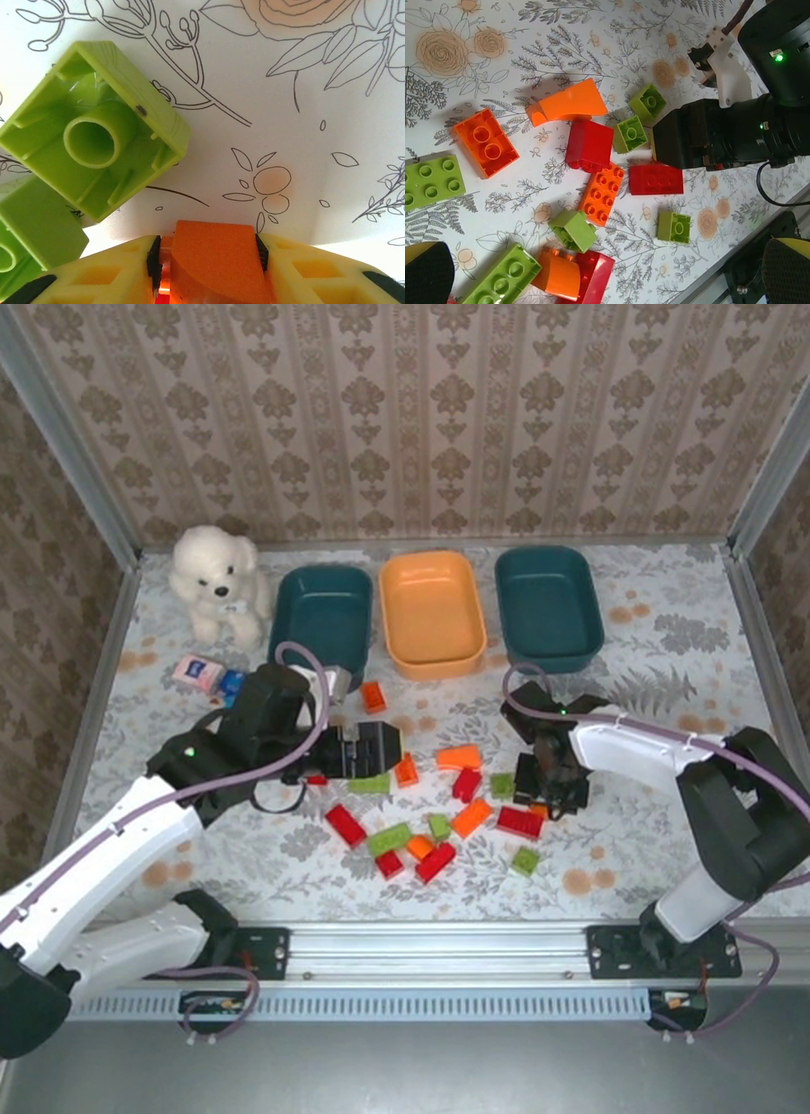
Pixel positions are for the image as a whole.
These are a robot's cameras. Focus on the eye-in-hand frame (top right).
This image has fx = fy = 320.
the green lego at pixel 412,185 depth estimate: 229 mm
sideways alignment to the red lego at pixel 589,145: 12 mm to the left
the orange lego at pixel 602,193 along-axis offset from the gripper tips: 194 mm
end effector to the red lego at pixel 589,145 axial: 194 mm
